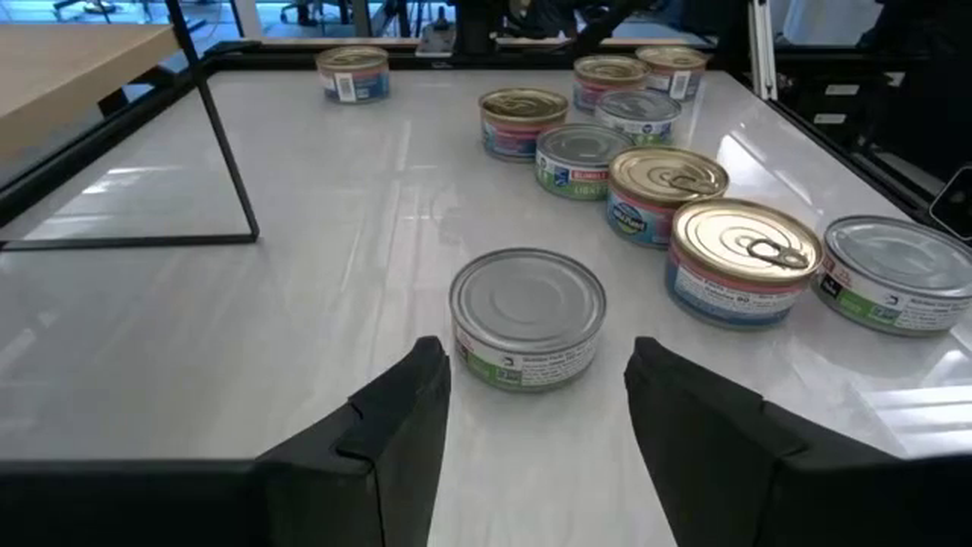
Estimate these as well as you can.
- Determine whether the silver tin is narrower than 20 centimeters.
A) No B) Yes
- B
